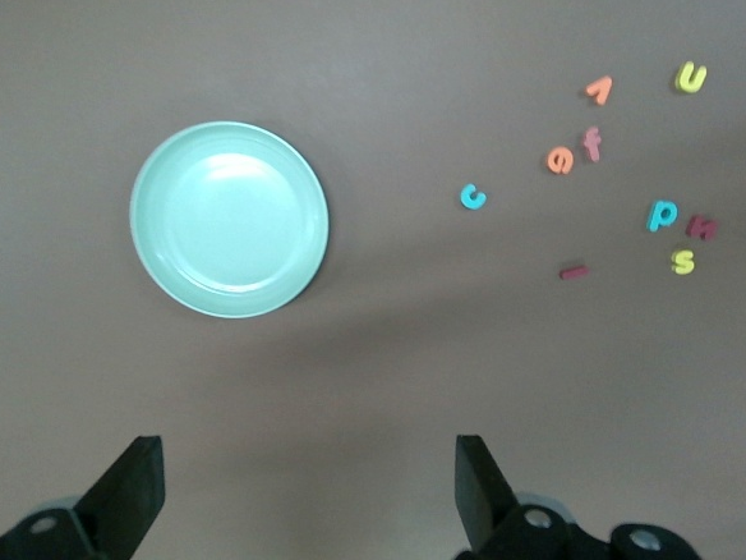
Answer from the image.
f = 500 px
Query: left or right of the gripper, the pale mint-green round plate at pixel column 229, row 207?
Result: left
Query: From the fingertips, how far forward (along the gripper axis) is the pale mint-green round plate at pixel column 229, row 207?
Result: about 35.5 cm
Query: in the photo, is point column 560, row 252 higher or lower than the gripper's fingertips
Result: higher
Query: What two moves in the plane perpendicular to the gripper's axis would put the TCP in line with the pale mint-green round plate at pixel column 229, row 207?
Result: 10.7 cm left and 8.4 cm up
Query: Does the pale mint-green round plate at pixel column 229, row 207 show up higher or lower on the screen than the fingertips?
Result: higher
